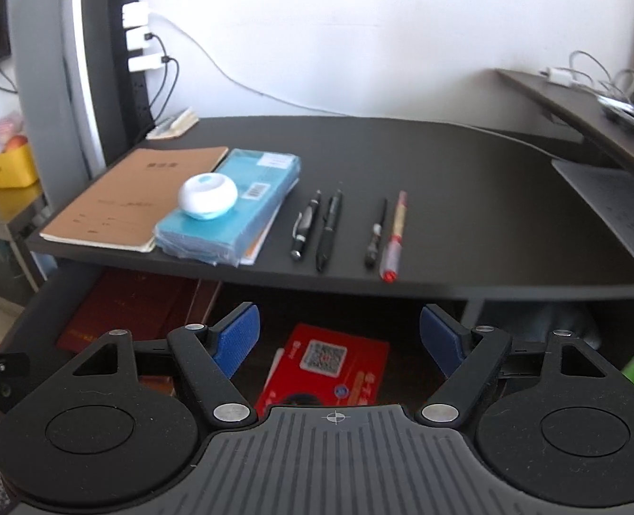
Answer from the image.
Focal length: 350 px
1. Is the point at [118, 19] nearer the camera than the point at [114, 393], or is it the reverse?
the point at [114, 393]
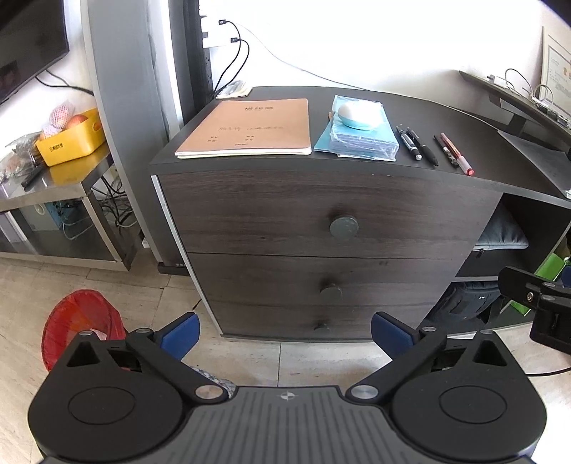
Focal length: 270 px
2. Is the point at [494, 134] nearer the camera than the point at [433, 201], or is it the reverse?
the point at [433, 201]
